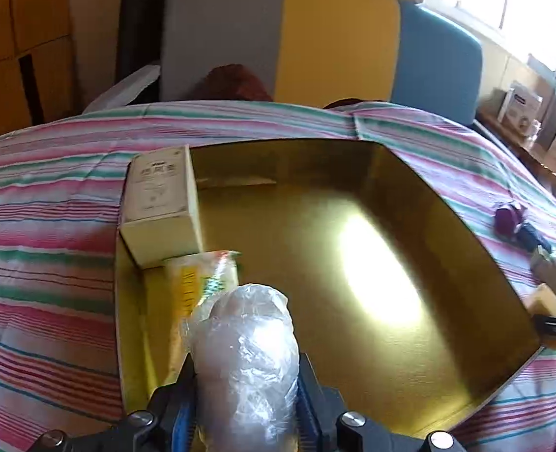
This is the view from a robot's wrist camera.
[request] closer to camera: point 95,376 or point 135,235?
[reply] point 95,376
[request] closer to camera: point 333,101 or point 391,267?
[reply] point 391,267
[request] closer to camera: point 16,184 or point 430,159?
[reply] point 16,184
